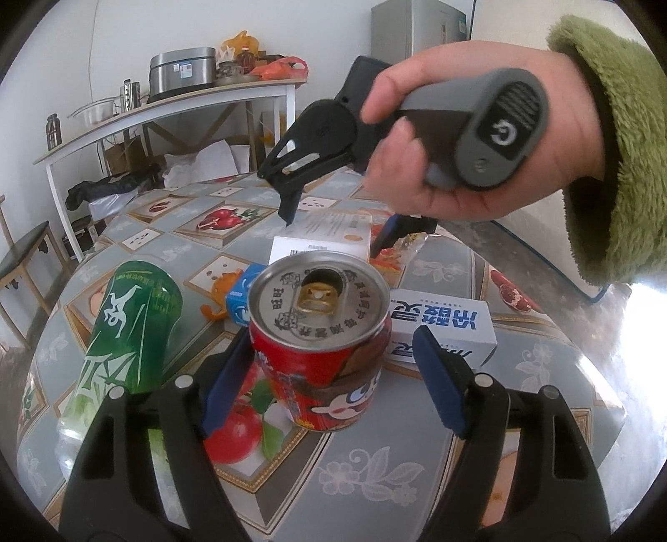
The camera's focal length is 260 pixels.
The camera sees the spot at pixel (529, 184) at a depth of 2.8 inches.
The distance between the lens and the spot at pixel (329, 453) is 4.8 inches.
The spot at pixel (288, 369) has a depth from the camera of 3.5 inches.
